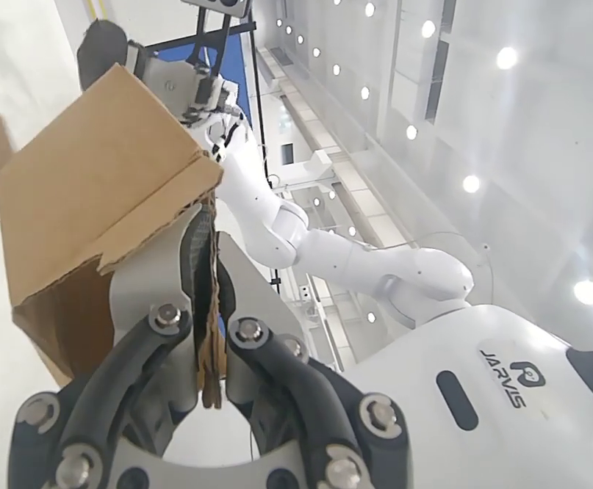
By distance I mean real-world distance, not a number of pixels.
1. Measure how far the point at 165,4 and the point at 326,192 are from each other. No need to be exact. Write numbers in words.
four hundred ninety-six centimetres
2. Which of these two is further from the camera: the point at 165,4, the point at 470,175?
the point at 470,175
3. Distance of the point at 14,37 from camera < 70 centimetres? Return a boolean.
true
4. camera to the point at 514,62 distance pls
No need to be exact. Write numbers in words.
four hundred twenty-four centimetres
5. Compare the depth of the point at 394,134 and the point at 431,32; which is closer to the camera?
the point at 431,32
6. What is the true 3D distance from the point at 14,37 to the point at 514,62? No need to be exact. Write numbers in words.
five hundred four centimetres
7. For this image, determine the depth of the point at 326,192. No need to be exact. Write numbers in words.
seven hundred six centimetres
